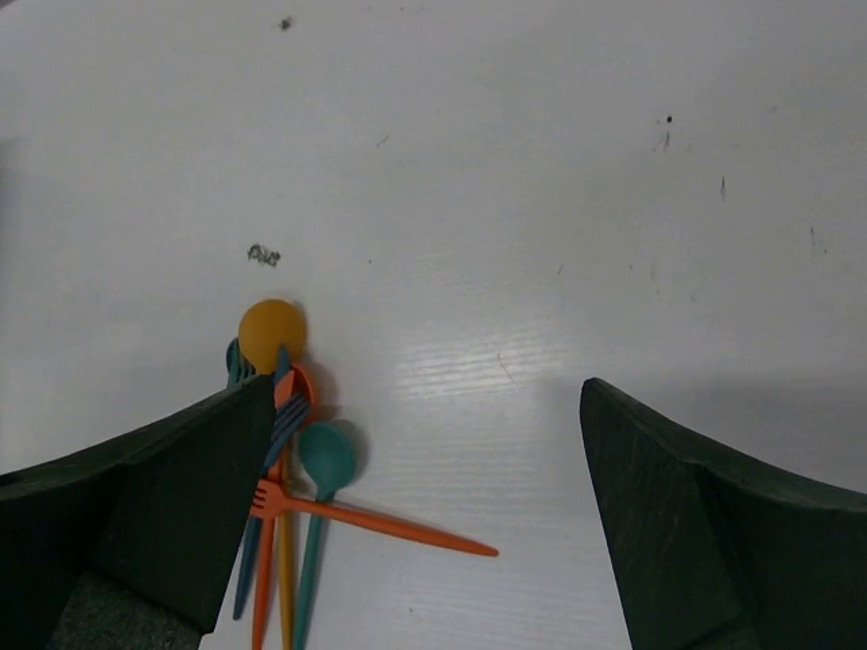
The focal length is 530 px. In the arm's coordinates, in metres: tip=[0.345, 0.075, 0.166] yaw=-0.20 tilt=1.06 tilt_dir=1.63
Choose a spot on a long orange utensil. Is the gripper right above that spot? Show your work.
Long orange utensil: at (272, 501)
Where the gripper would land: (551, 391)
Gap right in the image: about -0.167 m
Gap up in the image: about -0.068 m
Image right, in the arm's axes = (cos(yaw), sin(yaw)) = (cos(-0.20), sin(-0.20)) = (0.980, -0.199)
Image up, in the arm's axes = (-sin(yaw), cos(yaw)) = (0.199, 0.980)
Move = gap right * image right + gap up * image up = -0.167 * (0.980, -0.199) + (-0.068) * (0.199, 0.980) = (-0.177, -0.033) m
Target = tip + move = (0.345, 0.075) + (-0.177, -0.033) = (0.168, 0.042) m
Distance to move = sqrt((-0.177)^2 + (-0.033)^2) = 0.180 m
Lined up (within 0.02 m)? 0.180 >= 0.02, so no
